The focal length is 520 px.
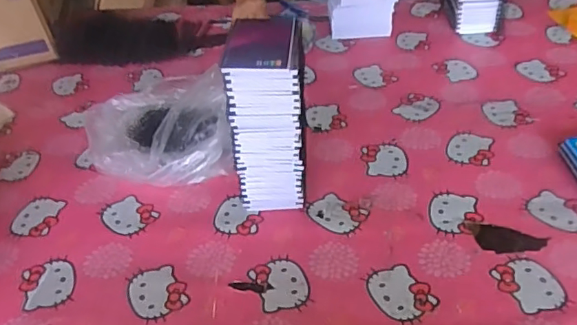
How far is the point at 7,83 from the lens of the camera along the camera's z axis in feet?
3.859

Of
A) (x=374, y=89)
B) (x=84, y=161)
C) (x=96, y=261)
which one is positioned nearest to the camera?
(x=96, y=261)

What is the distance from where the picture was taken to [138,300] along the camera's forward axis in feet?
2.257

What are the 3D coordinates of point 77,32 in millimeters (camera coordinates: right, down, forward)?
(-492, -304, 1217)

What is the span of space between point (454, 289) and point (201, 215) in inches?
14.95

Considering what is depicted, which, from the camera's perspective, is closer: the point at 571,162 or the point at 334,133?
the point at 571,162

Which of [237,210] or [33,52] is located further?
[33,52]

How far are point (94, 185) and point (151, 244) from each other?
180 millimetres

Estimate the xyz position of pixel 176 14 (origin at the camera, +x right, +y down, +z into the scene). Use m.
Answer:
(-0.294, -0.388, 1.370)

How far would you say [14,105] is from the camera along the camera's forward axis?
1.081 metres

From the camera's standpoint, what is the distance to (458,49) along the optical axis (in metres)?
1.134

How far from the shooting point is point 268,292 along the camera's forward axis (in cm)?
68.5

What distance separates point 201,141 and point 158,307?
0.291m

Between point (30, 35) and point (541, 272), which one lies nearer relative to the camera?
point (541, 272)

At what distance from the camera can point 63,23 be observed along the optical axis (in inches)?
48.30

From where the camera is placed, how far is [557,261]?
2.259ft

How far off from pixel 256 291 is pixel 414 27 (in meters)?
0.812

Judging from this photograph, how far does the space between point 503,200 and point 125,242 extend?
566 mm

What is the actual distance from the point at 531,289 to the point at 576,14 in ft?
2.596

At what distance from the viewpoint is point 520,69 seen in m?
1.052

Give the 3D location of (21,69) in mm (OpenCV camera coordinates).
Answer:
(-611, -212, 1196)

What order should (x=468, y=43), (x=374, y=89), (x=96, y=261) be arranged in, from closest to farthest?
(x=96, y=261) < (x=374, y=89) < (x=468, y=43)

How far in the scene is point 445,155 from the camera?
865mm
